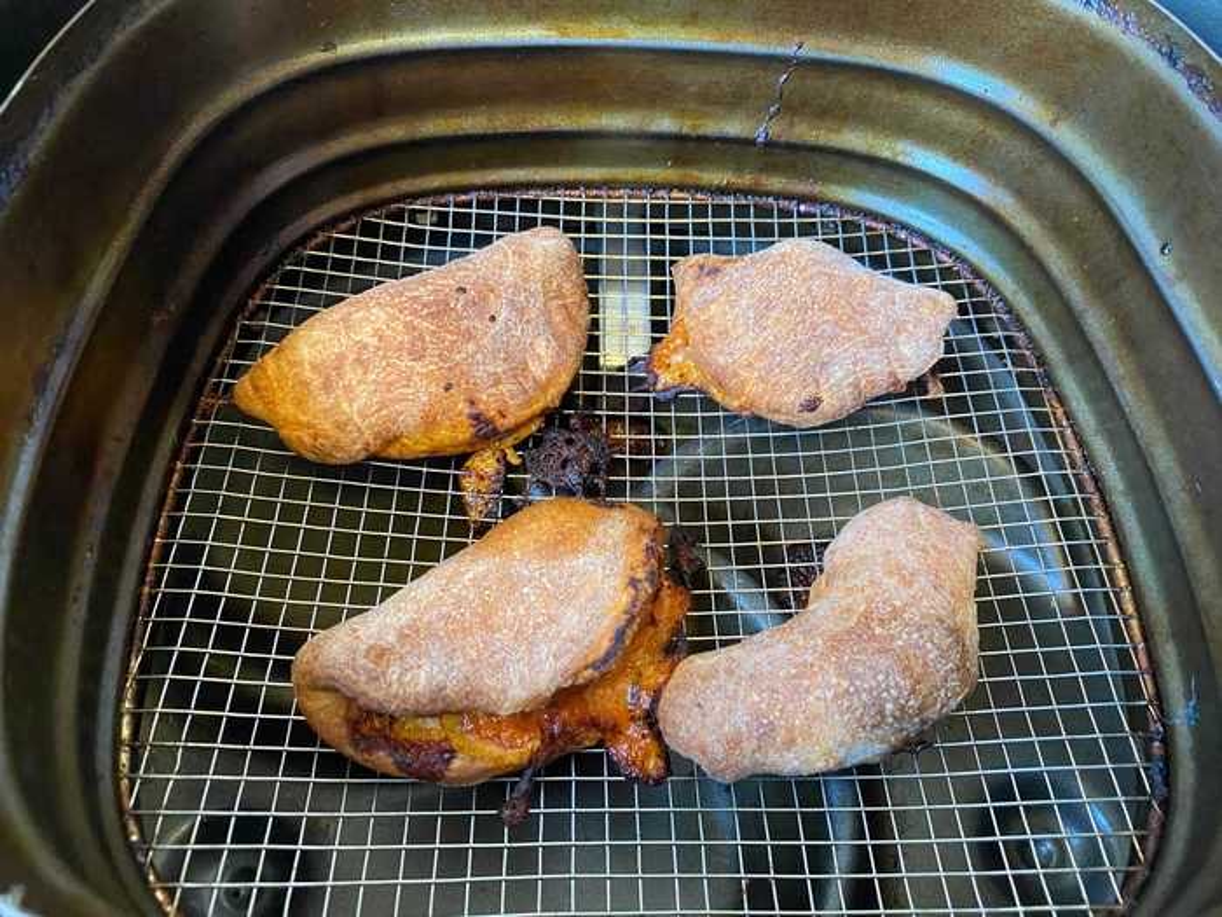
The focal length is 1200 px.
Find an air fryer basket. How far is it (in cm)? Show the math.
Pixel: (748, 523)
Opposite edges: (145, 619), (1140, 636)
Size in pixels = √((1140 - 145)² + (636 - 619)²) = 995 px
Real size ≈ 20.5 cm
Depth = focal length × real size / size in pixels = 1200 × 20.5 / 995 = 24.7 cm
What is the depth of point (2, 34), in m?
0.245
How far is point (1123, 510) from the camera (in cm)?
25.9
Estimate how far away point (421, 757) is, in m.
0.224
